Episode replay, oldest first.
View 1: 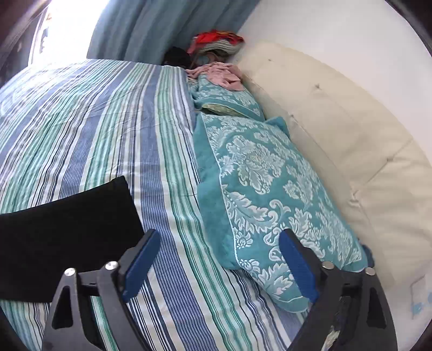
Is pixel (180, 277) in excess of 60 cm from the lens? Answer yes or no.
no
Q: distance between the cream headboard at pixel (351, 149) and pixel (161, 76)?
about 108.5 cm
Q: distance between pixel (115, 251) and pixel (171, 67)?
about 130.7 cm
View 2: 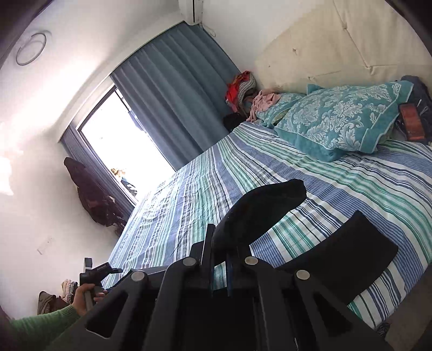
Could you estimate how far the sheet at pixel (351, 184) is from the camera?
about 30.5 cm
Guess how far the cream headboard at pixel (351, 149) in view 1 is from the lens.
about 44.2 cm
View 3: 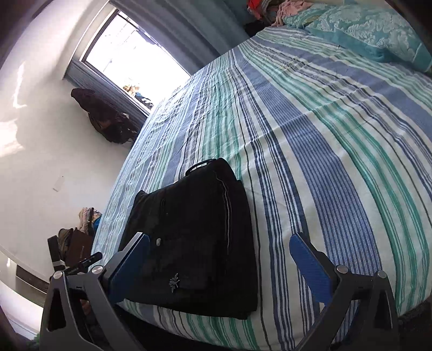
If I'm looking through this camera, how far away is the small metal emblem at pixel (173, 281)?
about 16.4 cm
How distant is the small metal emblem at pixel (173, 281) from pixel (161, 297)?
about 3.3 cm
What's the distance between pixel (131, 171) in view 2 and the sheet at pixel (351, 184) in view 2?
about 360.8 cm
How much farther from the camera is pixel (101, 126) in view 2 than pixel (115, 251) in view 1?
223.7 cm
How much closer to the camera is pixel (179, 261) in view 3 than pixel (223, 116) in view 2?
219.3 cm
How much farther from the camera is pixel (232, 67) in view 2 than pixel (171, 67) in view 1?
109.8 cm
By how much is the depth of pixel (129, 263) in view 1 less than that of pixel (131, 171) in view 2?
310.8 cm
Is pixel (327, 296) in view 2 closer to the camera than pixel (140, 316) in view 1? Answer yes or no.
yes
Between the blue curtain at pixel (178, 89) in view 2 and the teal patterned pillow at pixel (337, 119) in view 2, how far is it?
about 226.3 cm
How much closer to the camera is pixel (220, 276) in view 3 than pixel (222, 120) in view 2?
215.2 cm
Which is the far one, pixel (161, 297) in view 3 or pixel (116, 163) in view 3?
pixel (116, 163) in view 3
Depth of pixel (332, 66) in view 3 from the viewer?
about 25.7 cm
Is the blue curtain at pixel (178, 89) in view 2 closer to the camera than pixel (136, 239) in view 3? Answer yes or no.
no
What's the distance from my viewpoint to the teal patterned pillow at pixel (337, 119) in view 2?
about 37.5 cm
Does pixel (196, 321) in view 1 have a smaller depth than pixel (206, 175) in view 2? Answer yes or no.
yes
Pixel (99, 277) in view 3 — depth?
about 5.4 cm
